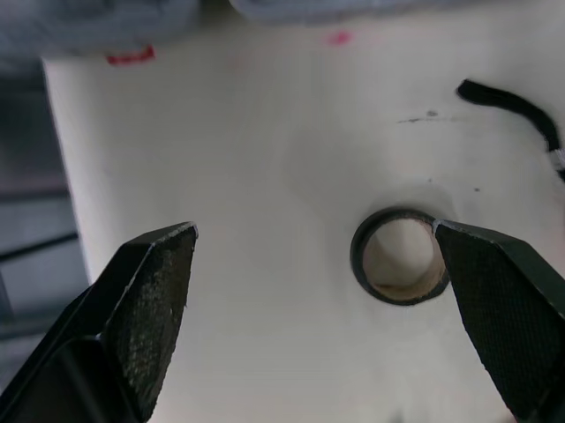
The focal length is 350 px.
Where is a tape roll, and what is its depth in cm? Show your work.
Pixel: (365, 244)
Opposite edges: (384, 210), (408, 304)
Size in pixels = sqrt((408 - 384)^2 + (304 - 210)^2) = 97 px
True size: about 4.5 cm
Depth = focal length * true size / size in pixels = 350 * 4.5 / 97 = 16.2 cm
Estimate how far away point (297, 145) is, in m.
0.15
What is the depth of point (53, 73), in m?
0.13
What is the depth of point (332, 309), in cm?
15.9
